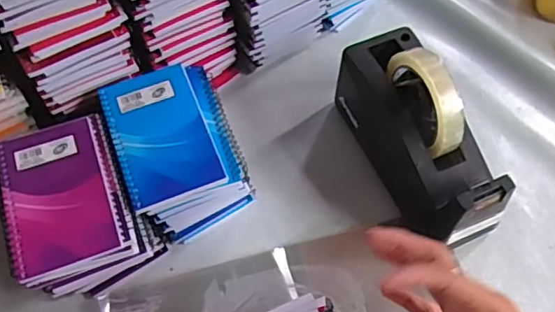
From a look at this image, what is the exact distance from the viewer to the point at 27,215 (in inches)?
17.73

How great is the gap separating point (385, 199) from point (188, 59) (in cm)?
25.3

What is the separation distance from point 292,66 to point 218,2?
0.134 meters

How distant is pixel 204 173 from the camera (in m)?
0.472

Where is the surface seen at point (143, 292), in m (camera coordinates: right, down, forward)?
(-0.123, 0.125, 0.508)

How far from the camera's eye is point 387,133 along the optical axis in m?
0.524

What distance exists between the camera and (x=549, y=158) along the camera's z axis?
0.582 meters

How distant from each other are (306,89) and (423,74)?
17.5cm

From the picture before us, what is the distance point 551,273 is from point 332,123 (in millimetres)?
260

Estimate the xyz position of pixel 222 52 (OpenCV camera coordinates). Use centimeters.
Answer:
(-6.0, -11.4, 60.9)

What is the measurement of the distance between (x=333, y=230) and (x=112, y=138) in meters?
0.227

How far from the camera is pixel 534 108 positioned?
61.2 cm

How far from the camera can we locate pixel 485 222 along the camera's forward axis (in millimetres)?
502

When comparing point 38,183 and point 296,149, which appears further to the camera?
point 296,149

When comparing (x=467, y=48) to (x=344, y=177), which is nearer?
(x=344, y=177)

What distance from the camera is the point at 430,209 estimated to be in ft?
1.623

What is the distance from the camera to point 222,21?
1.867ft

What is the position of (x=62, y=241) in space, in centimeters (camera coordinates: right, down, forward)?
(-17.1, 6.8, 43.8)

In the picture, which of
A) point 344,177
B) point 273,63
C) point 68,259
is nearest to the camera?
point 68,259

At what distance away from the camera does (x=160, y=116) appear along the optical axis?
50.5 cm

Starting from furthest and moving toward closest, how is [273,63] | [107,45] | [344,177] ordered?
1. [273,63]
2. [344,177]
3. [107,45]

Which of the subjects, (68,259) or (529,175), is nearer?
(68,259)

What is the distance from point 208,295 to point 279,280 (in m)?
0.067
